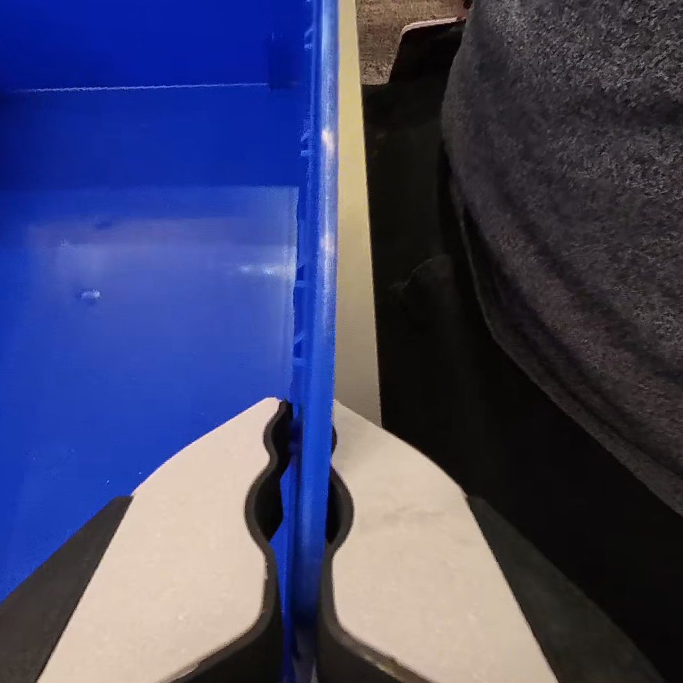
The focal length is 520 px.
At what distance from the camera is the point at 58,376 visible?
0.209 metres

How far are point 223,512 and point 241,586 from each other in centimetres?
1.7

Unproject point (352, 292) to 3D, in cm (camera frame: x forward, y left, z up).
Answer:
(23.9, -0.4, 1.8)

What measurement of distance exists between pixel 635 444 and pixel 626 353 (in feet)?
0.155

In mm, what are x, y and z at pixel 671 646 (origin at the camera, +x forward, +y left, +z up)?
(203, -134, -125)

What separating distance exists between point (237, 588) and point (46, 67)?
0.981ft

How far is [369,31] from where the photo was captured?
61.32 inches

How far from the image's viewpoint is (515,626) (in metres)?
0.066

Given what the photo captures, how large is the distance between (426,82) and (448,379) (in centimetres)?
20.2

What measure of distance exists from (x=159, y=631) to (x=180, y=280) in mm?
188

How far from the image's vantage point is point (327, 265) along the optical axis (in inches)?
4.53

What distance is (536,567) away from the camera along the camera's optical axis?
0.077m

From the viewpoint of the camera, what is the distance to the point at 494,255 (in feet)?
0.729

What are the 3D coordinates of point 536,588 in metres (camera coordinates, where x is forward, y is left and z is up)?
(0.073, -0.028, -0.036)

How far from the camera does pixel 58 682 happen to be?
5.4 centimetres

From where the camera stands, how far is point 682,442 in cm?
18.7

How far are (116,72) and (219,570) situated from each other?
0.284 meters

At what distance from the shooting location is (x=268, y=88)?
0.951ft
